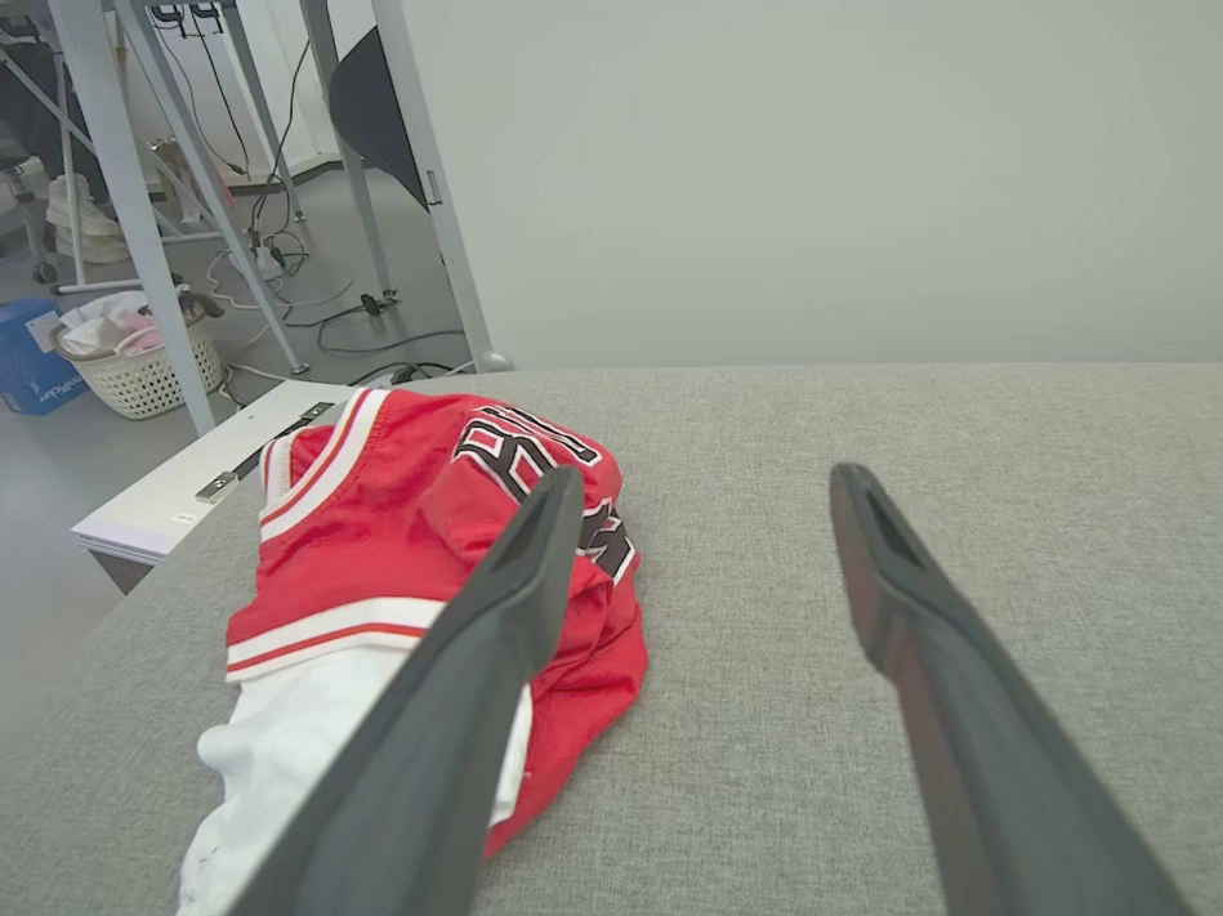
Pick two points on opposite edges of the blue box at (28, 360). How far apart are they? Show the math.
Actual size ≈ 22.1 cm
Opposite edges: (3, 306), (51, 410)
Apparent size = √((51 - 3)² + (410 - 306)²) = 115 px
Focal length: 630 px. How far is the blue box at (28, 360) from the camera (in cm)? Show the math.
Distance from the camera = focal length · actual size / apparent size = 630 · 22.1 / 115 = 121.1 cm
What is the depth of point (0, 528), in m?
0.992
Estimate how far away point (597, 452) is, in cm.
27.7
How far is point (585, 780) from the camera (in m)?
0.224
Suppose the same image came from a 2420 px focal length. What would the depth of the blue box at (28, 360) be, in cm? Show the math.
Distance from the camera = focal length · actual size / apparent size = 2420 · 22.1 / 115 = 465.1 cm
